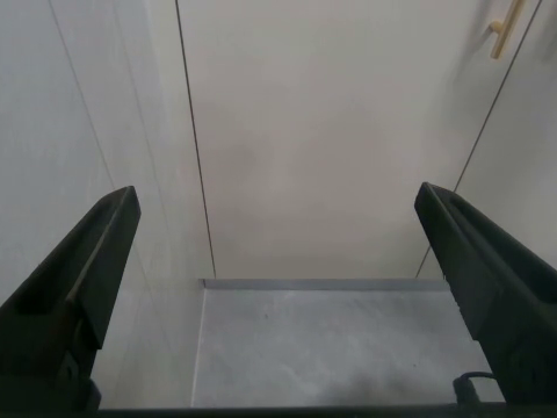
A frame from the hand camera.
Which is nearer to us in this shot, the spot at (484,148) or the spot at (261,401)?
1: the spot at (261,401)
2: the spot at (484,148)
2
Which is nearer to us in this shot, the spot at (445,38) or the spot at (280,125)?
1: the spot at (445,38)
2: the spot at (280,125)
1
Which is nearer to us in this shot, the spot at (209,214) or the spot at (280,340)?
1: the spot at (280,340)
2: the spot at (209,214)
2
